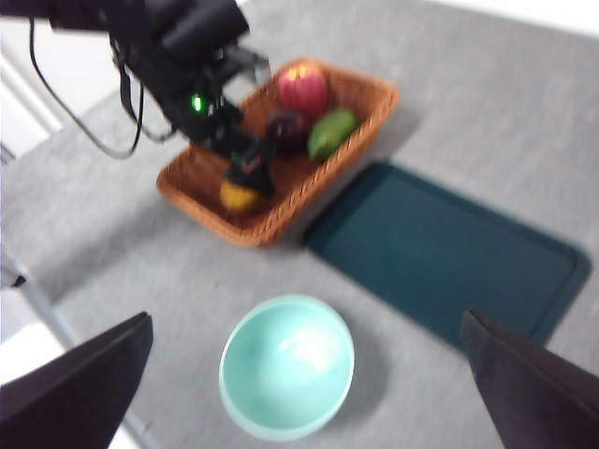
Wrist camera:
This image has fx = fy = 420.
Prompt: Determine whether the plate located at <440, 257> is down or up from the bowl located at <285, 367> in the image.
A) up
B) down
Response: A) up

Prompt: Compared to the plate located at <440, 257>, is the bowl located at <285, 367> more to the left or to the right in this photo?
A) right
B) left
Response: B) left

